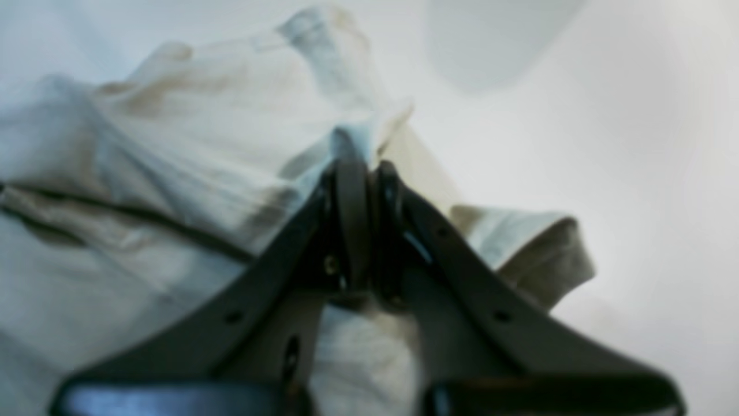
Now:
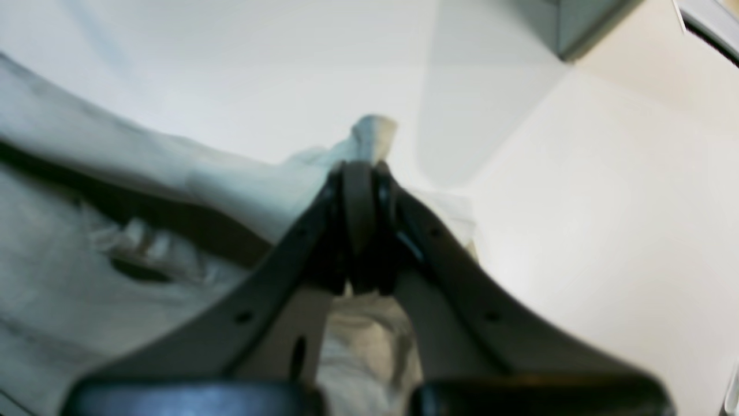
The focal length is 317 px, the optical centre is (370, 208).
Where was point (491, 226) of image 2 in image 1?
[564, 142]
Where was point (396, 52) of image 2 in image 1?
out of view
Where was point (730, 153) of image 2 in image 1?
out of view
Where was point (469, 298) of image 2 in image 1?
on the gripper
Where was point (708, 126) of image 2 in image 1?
out of view
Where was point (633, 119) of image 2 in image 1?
out of view
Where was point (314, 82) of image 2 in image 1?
out of view
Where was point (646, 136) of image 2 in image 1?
out of view
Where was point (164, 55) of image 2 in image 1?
out of view
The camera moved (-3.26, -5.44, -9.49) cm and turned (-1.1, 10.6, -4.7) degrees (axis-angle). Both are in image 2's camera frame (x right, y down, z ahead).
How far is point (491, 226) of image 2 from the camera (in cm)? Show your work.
Same point in image 1: (564, 142)
Lens distortion: small
Without the rotation = (564, 142) rotated by (1.1, -10.6, 4.7) degrees = (496, 154)
Disparity in y = 154 - 226 = -72 px
Pixels from centre = 154 - 208 = -54 px
Depth = (focal length · move down - pixels from centre · move ahead) / disparity = (317 · (-5.44) - (-54) · (-9.49)) / (-72) = (-1724.48 - 512.46) / (-72) = -2236.94 / (-72) = 31.1 cm
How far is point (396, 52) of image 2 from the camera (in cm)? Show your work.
Same point in image 1: out of view, so can't triangulate
Estimated depth ≈ 35.4 cm
